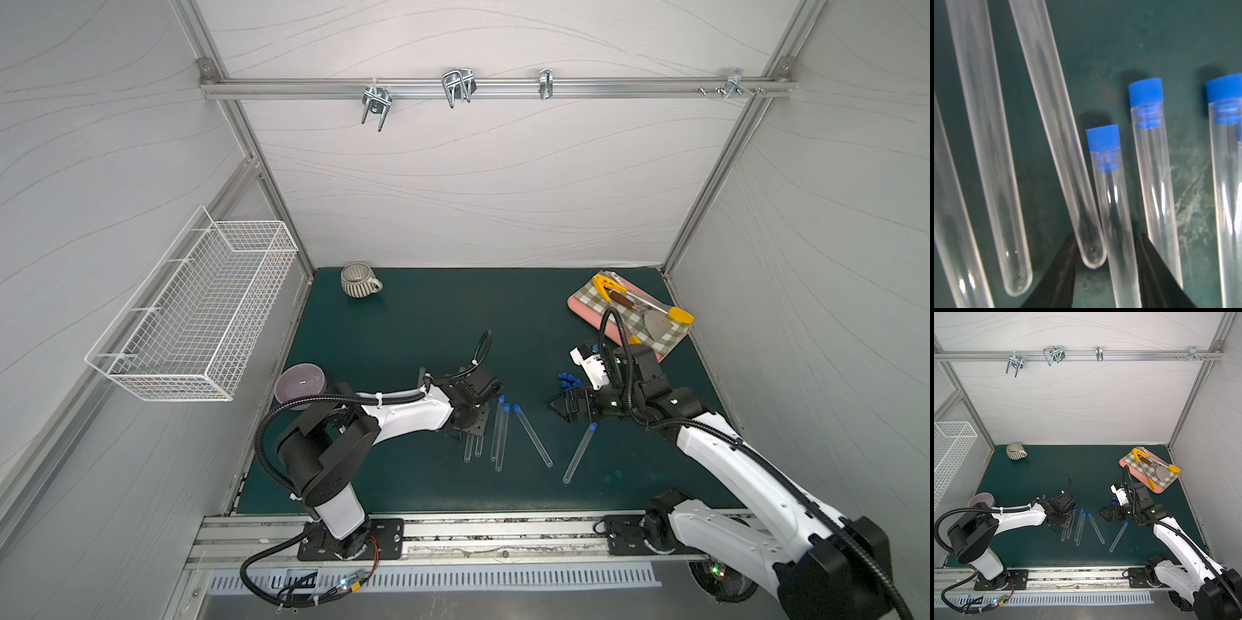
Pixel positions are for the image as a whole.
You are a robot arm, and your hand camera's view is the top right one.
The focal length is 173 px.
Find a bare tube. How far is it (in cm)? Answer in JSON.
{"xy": [1074, 186], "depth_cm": 8.5}
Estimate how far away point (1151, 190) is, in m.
0.089
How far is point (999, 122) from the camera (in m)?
0.083
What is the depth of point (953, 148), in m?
0.085
